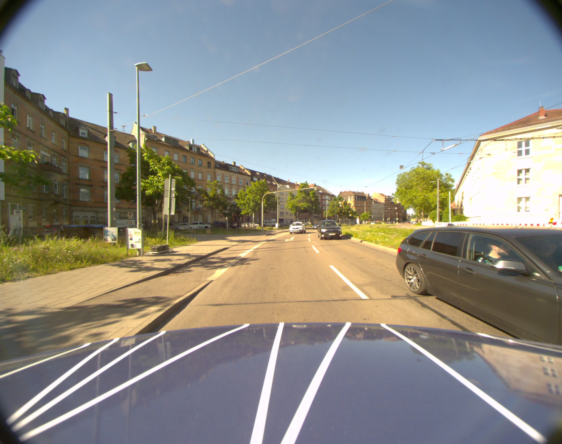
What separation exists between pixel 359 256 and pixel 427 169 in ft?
185

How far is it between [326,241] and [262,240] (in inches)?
236

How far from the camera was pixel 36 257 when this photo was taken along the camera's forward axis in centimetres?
617

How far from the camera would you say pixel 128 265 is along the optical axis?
7.44 meters

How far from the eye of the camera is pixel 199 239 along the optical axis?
60.6 feet

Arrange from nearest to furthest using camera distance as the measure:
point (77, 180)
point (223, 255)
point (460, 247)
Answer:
point (460, 247)
point (223, 255)
point (77, 180)

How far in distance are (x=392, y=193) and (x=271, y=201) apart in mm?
35874

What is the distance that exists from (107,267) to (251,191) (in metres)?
35.3

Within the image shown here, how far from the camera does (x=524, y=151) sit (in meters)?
27.3

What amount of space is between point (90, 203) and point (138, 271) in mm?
38915

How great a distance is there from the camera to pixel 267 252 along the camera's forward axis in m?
11.3

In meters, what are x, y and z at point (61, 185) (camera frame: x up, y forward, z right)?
(5.43, 27.31, -30.58)

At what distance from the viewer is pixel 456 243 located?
334cm

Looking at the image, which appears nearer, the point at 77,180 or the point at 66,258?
the point at 66,258

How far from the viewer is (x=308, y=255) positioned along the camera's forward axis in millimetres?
9781

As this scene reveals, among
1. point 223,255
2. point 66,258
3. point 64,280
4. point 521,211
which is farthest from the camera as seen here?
point 521,211

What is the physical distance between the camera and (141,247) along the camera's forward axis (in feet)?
29.0

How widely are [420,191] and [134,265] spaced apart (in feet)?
209

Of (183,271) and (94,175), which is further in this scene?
(94,175)

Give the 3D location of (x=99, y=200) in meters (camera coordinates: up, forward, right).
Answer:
(4.19, 34.54, -31.90)

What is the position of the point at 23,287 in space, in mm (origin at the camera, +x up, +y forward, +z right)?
(-1564, 4870, -6394)

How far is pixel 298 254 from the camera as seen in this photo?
33.7 feet

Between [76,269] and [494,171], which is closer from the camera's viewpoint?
[76,269]
